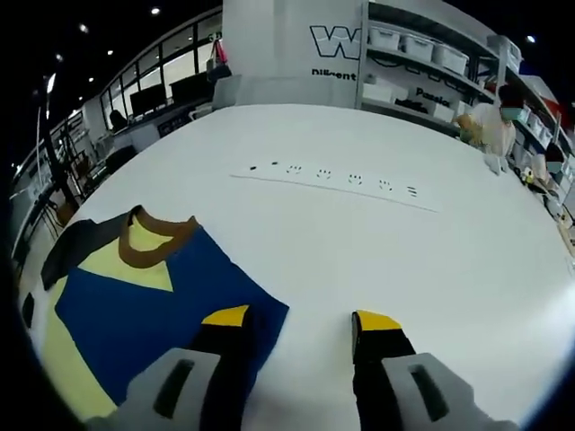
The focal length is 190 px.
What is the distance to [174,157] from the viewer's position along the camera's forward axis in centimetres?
33.1

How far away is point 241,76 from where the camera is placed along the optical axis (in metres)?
1.392

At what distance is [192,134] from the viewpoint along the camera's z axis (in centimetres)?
44.9

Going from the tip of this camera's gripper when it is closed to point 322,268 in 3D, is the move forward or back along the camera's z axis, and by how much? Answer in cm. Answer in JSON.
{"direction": "forward", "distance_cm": 2.2}

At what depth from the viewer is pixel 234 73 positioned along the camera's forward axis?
65.29 inches

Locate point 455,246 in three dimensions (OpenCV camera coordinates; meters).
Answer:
(0.177, 0.024, 0.159)

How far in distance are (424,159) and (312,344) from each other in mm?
397

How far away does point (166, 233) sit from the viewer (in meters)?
0.168

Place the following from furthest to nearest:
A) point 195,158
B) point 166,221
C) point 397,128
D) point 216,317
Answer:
1. point 397,128
2. point 195,158
3. point 166,221
4. point 216,317

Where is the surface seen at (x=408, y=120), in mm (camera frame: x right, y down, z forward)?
(1308, -1238, 1725)

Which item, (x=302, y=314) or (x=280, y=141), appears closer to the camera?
(x=302, y=314)

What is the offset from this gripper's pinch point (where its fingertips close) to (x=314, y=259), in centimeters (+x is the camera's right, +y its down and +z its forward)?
(0.2, -2.7, 2.8)

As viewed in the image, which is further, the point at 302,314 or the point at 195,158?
the point at 195,158

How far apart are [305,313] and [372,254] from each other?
3.08 inches

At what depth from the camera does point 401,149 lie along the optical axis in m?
0.343

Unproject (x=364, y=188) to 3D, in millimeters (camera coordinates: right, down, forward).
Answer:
(85, -47, 230)

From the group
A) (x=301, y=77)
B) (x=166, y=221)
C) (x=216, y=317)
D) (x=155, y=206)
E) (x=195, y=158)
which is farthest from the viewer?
(x=301, y=77)

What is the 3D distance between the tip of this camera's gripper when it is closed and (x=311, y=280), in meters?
0.018

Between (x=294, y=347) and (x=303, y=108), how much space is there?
735 mm

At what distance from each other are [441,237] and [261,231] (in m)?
0.196

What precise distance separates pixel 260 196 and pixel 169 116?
6.762ft

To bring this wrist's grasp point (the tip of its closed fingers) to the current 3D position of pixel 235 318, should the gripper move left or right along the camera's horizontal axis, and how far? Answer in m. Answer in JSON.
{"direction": "left", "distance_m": 0.043}

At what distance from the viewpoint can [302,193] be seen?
220 mm

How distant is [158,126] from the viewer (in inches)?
51.77

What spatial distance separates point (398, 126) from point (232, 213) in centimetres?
60.0

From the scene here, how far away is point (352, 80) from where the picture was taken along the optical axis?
5.564 feet

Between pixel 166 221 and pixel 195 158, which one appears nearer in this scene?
pixel 166 221
